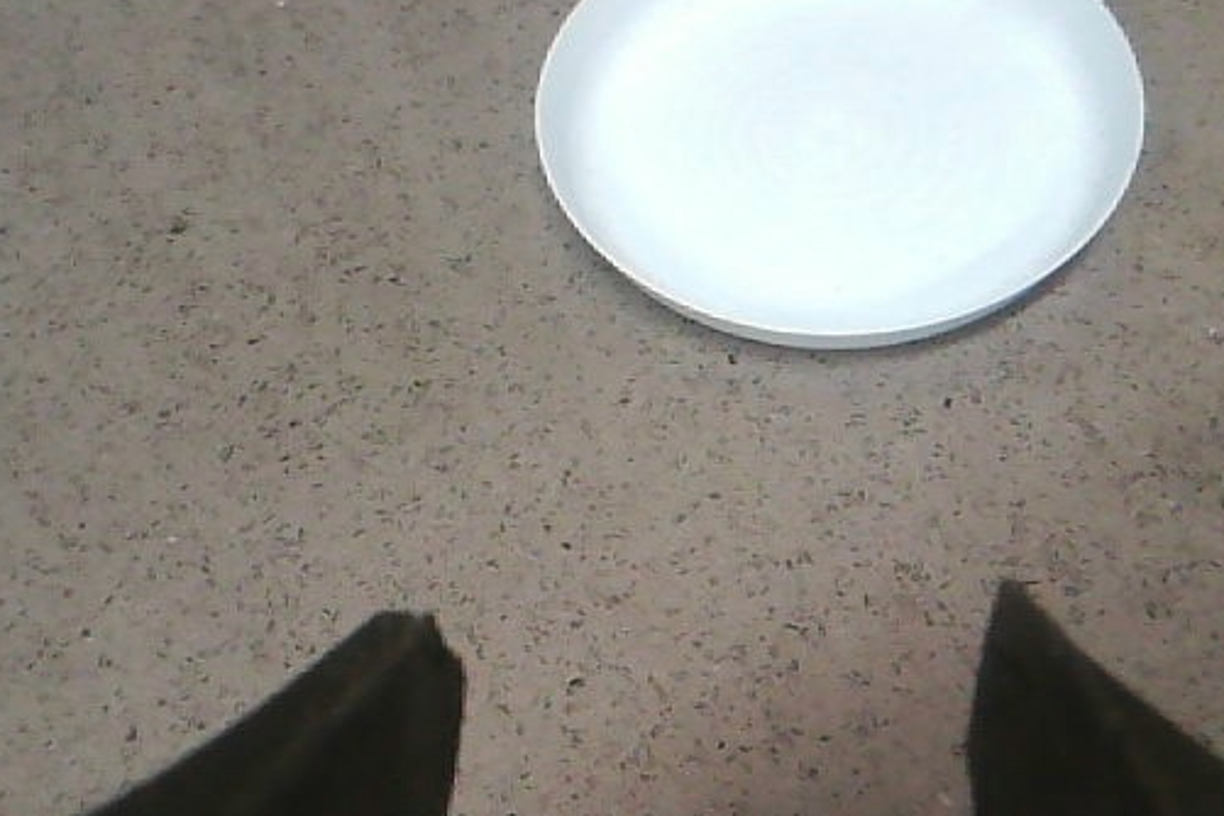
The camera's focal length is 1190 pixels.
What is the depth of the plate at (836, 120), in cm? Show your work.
Real size ≈ 18.2 cm
Edge pixels: (536, 122), (1142, 122)
Apparent size = 1142 − 536 = 606 px
Distance from the camera = focal length × real size ÷ apparent size = 1190 × 18.2 ÷ 606 = 35.7 cm
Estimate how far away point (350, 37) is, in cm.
42.2
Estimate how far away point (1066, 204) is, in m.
0.353
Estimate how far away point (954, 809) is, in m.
0.275
